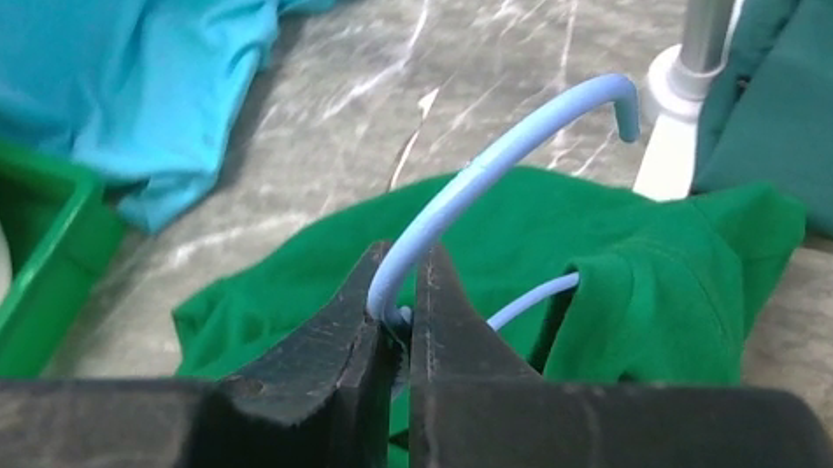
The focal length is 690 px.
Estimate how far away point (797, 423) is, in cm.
3.2
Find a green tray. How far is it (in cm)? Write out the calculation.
Pixel: (60, 226)
Endpoints: (32, 153), (45, 366)
Size in pixels = √((45 − 32)² + (366 − 153)²) = 213 px
True size ≈ 13.1 cm
Depth = focal length × true size / size in pixels = 690 × 13.1 / 213 = 42.4 cm
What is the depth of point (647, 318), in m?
0.215
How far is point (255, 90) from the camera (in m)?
0.502
